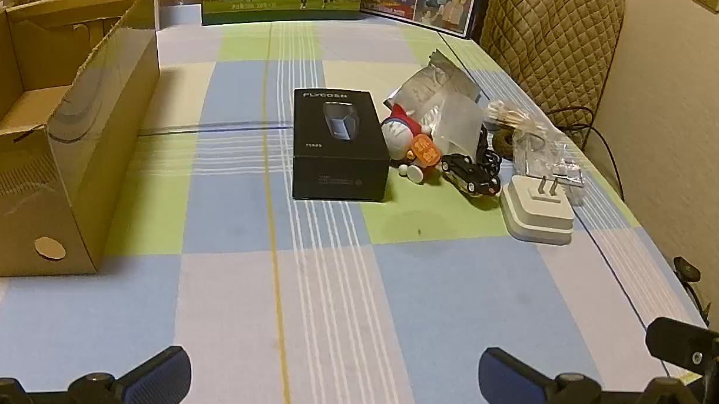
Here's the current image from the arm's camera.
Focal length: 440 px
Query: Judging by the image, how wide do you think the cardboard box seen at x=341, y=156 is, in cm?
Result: 7.7 cm.
